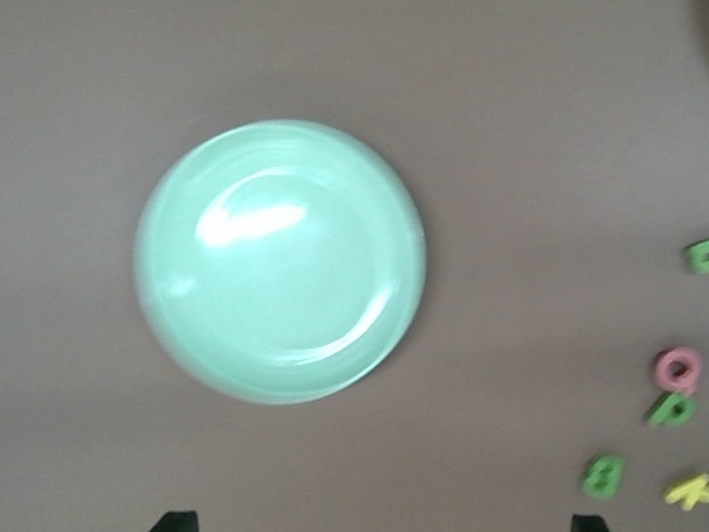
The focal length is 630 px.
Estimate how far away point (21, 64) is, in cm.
45.1
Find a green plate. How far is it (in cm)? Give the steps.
Position in the image: (279, 265)
Endpoints: (160, 341), (400, 181)
Apparent span = sqrt((400 - 160)**2 + (341 - 181)**2) = 288 px
Physical span ~ 21.0 cm
Depth = focal length * physical span / apparent span = 630 * 21.0 / 288 = 45.9 cm
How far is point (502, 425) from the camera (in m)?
0.495
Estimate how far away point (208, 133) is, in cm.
46.0
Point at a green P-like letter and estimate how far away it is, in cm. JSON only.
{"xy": [704, 255], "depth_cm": 47.4}
